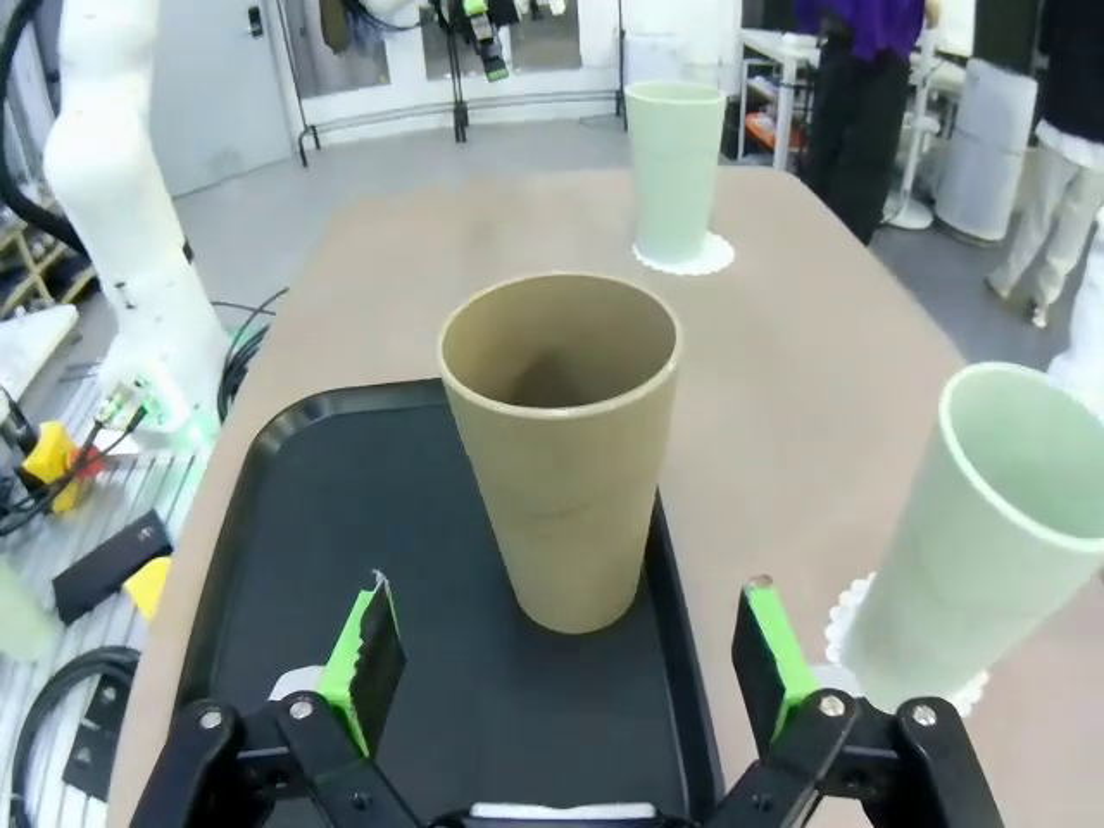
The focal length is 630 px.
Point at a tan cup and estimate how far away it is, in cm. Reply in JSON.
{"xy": [561, 447], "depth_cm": 19.1}
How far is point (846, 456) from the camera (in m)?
0.376
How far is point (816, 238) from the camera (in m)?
0.595
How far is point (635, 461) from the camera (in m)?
0.210
